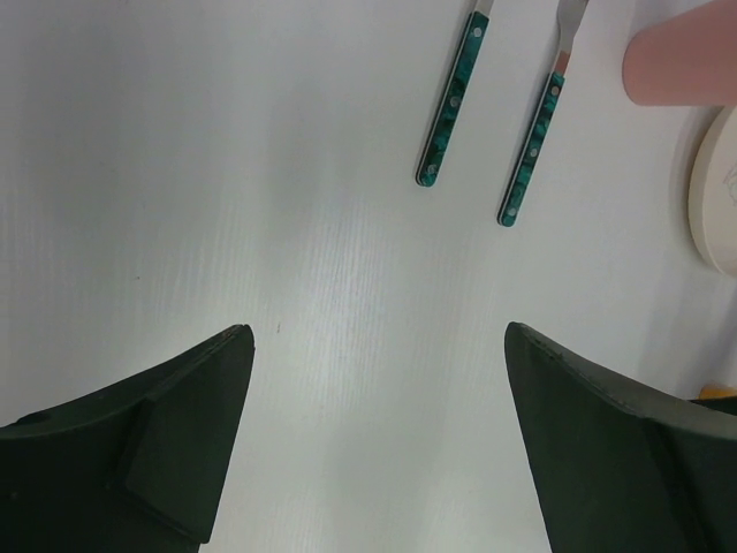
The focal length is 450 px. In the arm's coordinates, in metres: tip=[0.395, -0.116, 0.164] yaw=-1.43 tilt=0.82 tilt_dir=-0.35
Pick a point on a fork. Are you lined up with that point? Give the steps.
Fork: pixel (518, 189)
Spot straight below the gripper: (274, 274)
Offset right in the image ≈ 0.183 m
Offset up in the image ≈ 0.052 m
Image right, in the arm's axes = (cos(yaw), sin(yaw)) = (cos(-1.43), sin(-1.43)) = (0.140, -0.990)
Image up, in the arm's axes = (-sin(yaw), cos(yaw)) = (0.990, 0.140)
Move = offset right × image right + offset up × image up = 0.183 × (0.140, -0.990) + 0.052 × (0.990, 0.140) = (0.077, -0.174) m
Goal = tip + move = (0.395, -0.116) + (0.077, -0.174) = (0.472, -0.290) m
Distance to move = √(0.077² + (-0.174)²) = 0.190 m
Lined up (within 0.02 m)? 0.190 ≥ 0.02, so no
